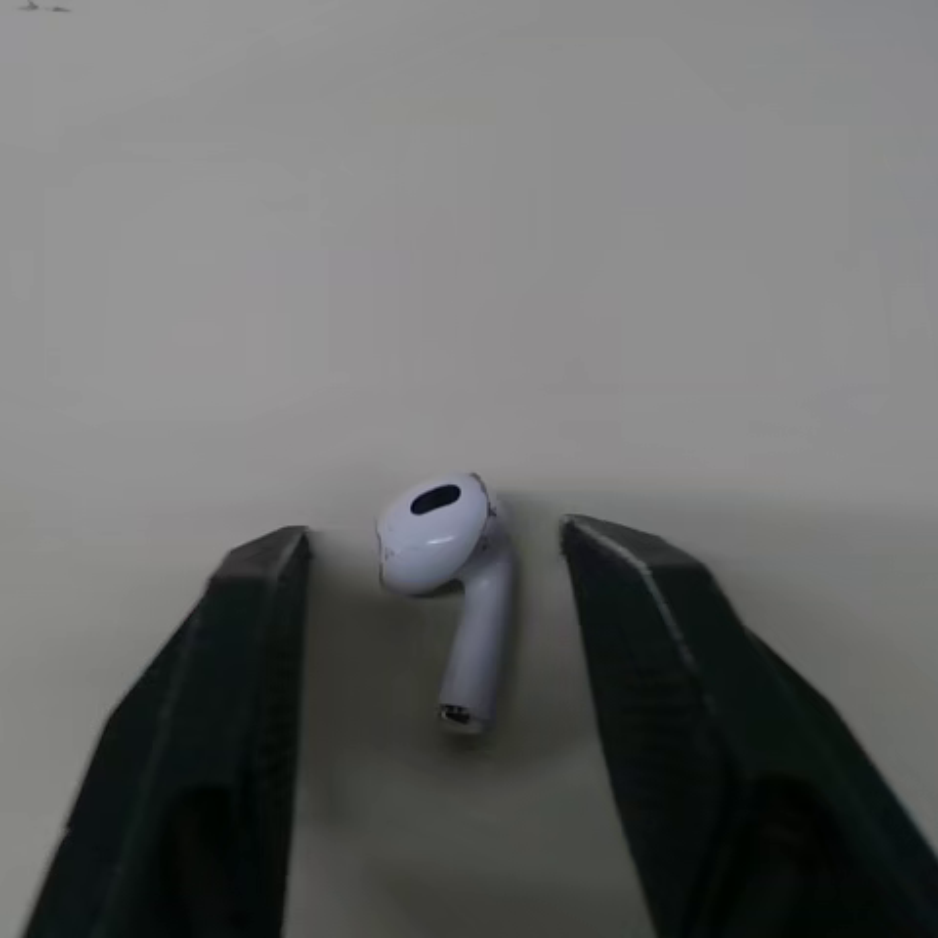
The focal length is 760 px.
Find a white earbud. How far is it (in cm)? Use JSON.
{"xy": [442, 532], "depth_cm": 9.4}
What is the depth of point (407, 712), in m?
0.094
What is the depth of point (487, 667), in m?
0.092
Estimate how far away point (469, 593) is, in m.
0.097
